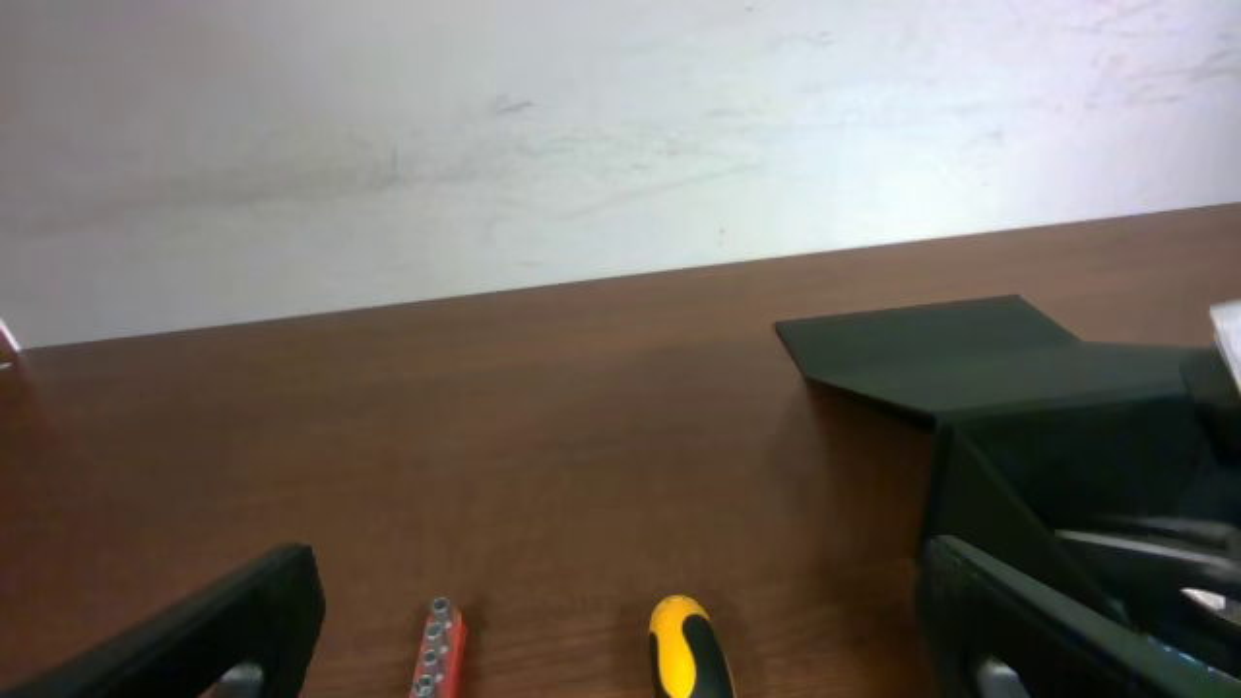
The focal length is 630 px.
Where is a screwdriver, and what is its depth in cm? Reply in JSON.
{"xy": [687, 652], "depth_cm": 23.9}
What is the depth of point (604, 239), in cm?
62.5
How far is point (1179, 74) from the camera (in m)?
0.590
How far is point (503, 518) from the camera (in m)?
0.356
